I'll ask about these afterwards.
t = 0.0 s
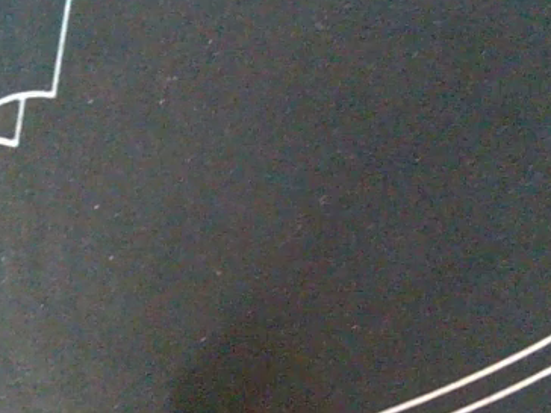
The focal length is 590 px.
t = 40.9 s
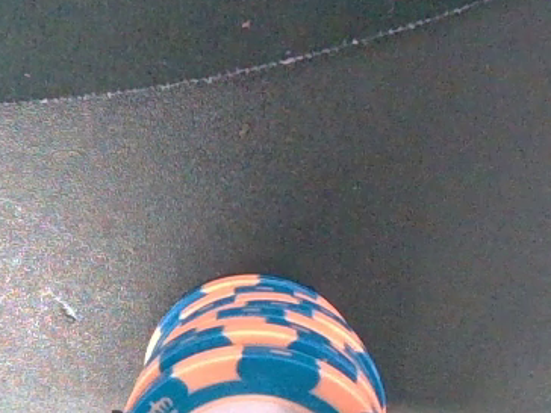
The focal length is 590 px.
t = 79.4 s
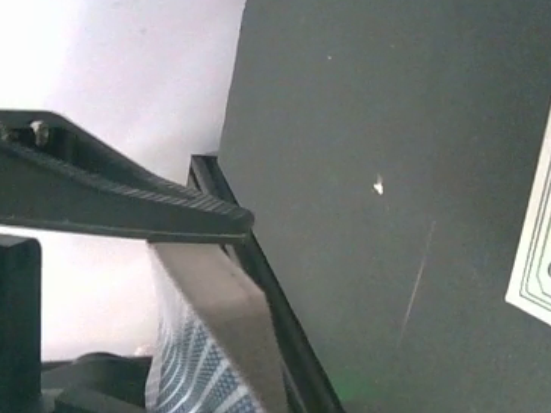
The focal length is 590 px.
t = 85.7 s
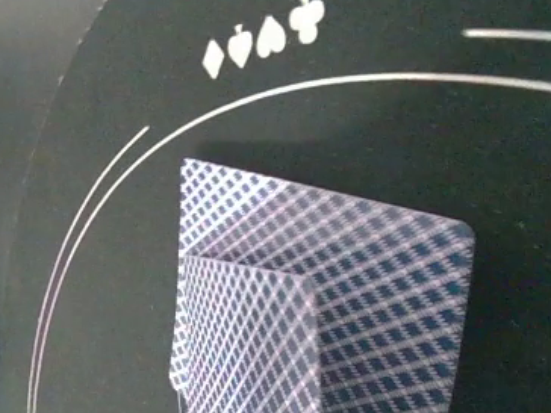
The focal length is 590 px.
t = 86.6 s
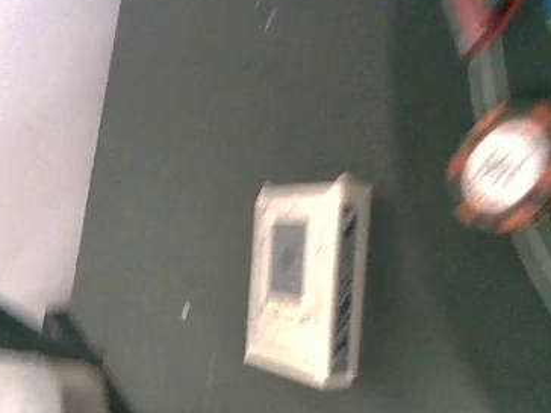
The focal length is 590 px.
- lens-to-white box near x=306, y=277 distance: 28.0 cm.
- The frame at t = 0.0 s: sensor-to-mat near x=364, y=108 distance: 9.3 cm.
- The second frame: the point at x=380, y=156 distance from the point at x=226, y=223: 2.8 cm.
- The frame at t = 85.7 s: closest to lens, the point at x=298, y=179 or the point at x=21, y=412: The point at x=298, y=179.
